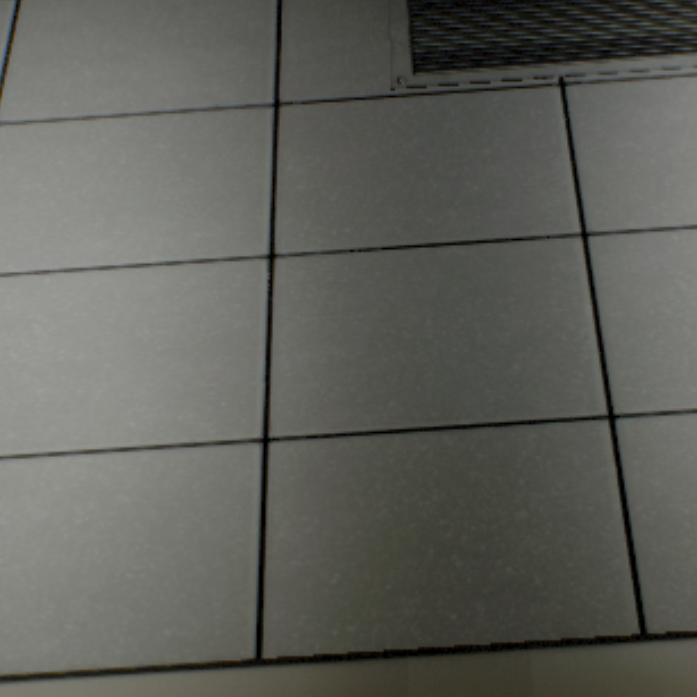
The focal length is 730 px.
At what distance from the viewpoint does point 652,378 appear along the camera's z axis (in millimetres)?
1656

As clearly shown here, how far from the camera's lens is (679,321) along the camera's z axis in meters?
1.69

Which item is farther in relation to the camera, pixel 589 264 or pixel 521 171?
pixel 521 171

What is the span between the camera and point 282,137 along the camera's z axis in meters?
2.06

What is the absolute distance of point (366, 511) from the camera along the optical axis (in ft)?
5.45

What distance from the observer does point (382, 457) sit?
1698 mm

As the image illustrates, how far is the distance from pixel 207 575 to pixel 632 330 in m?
1.14

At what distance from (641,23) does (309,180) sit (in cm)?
107

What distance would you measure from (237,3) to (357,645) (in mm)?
1858

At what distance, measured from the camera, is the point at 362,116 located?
205cm

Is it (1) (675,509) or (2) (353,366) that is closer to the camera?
(1) (675,509)

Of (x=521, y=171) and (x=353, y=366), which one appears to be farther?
(x=521, y=171)

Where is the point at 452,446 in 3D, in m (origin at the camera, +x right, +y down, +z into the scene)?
(0.25, 0.23, 1.68)

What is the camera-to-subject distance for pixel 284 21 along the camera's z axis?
2.21 m

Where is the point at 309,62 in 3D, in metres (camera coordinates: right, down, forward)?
(-0.10, -0.84, 2.14)

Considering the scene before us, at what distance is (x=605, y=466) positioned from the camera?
161 cm

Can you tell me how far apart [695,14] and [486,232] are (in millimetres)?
951

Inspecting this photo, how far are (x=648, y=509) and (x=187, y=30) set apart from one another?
73.9 inches

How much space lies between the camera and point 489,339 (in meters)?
1.76

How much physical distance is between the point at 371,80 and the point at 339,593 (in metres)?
1.39

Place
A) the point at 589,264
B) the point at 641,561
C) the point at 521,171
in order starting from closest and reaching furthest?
the point at 641,561 < the point at 589,264 < the point at 521,171

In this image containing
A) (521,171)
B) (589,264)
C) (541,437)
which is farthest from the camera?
(521,171)

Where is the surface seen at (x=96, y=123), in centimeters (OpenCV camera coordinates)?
(-70, -64, 217)
